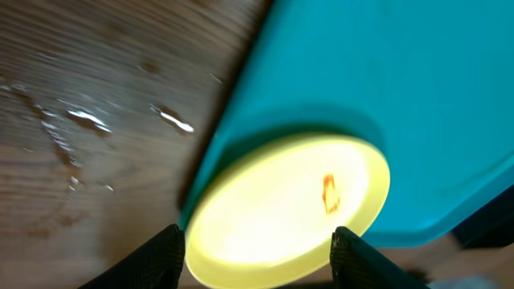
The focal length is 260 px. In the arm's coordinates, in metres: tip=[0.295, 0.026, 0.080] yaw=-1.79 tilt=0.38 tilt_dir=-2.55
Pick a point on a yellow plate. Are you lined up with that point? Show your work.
Yellow plate: pixel (261, 228)
Where the gripper would land: (217, 108)
Offset right in the image: about 0.028 m
Offset up in the image: about -0.128 m
Image right, in the arm's axes = (cos(yaw), sin(yaw)) = (cos(-1.79), sin(-1.79)) = (-0.217, -0.976)
Image up, in the arm's axes = (-sin(yaw), cos(yaw)) = (0.976, -0.217)
Move = offset right * image right + offset up * image up = 0.028 * (-0.217, -0.976) + (-0.128) * (0.976, -0.217) = (-0.131, 0.000) m
New position = tip + move = (0.295, 0.026) + (-0.131, 0.000) = (0.164, 0.026) m
Distance to move = sqrt((-0.131)^2 + 0.000^2) = 0.131 m
Lined up (within 0.02 m)? 0.131 >= 0.02, so no
